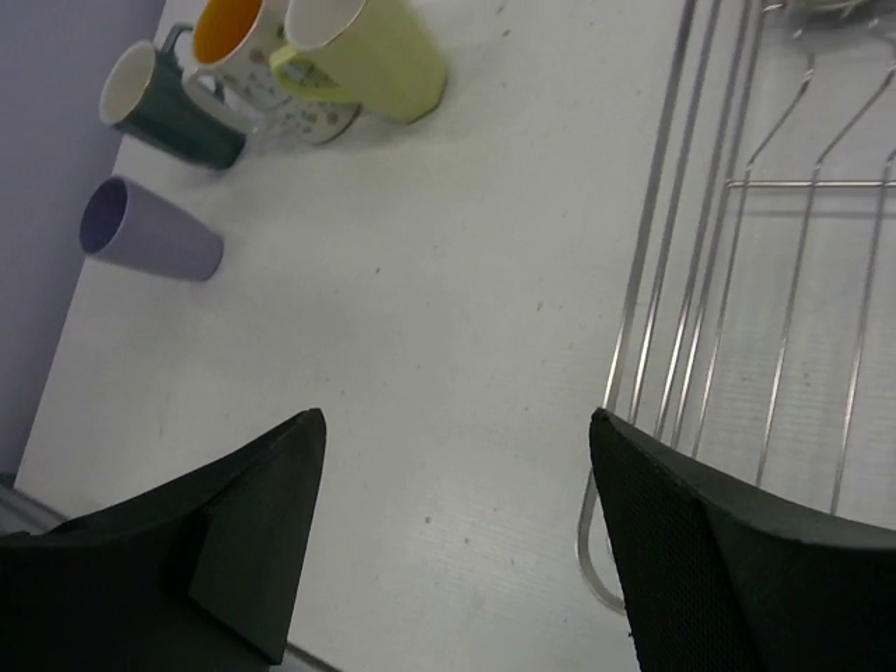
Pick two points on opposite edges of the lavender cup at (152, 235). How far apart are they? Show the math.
Real size ≈ 6.7 cm
Edges: (136, 269), (169, 203)
Size in pixels = √((169 - 136)² + (269 - 203)²) = 74 px
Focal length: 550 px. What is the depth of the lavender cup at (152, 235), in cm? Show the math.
Distance = focal length · real size / size in pixels = 550 · 6.7 / 74 = 49.8 cm
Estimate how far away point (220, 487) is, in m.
0.089
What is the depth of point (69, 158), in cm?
71.5
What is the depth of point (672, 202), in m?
0.333
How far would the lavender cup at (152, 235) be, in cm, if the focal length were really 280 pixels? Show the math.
Distance = focal length · real size / size in pixels = 280 · 6.7 / 74 = 25.4 cm
